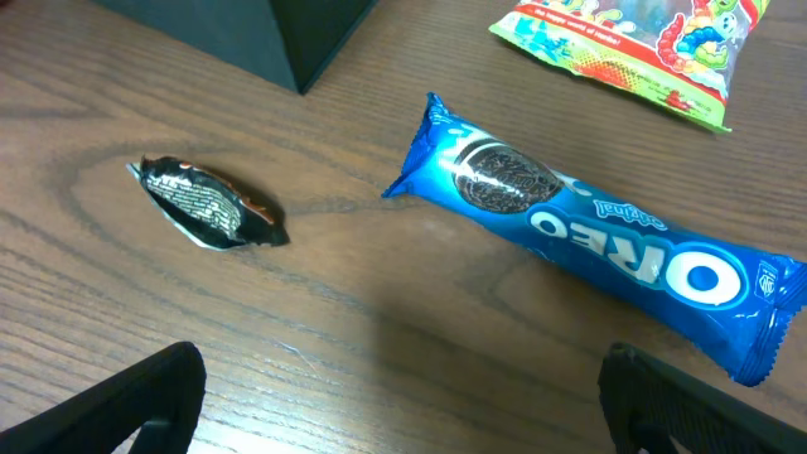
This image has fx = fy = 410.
Question: Quick one, camera's view: which side of the blue Oreo pack is closer to the gripper, left or right?
Answer: left

Question: To reach the blue Oreo pack from the image centre, should the gripper move towards or away from the image's left edge?
Answer: away from

